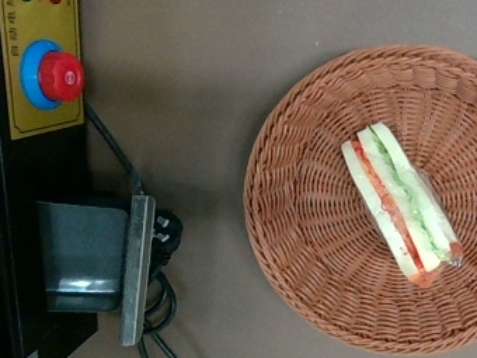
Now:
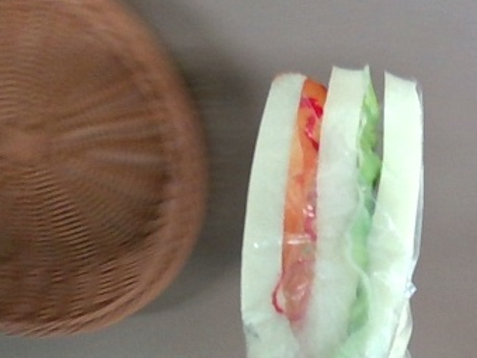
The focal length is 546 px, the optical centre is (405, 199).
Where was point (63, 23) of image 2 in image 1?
[459, 107]
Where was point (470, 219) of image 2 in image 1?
out of view
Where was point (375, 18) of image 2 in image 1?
out of view
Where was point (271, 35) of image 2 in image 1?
out of view
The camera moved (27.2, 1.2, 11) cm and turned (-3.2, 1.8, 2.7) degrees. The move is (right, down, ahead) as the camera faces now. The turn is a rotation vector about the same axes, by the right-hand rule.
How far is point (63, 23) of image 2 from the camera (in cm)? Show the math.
Match in image 1: (459, 107)
Lens distortion: small
Without the rotation = (459, 107) rotated by (3.2, -1.8, -2.7) degrees = (437, 74)
Parallax in x = 437 - 63 = 374 px
Pixels from centre = 437 - 405 = 32 px
Depth = (focal length × move right - pixels from centre × move ahead) / parallax = (546 × 27.2 - 32 × 11) / 374 = (14851.2 - 352) / 374 = 14499.2 / 374 = 38.8 cm
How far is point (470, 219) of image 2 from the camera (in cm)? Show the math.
Match in image 1: out of view, so can't triangulate
Depth by eye ≈ 45.7 cm
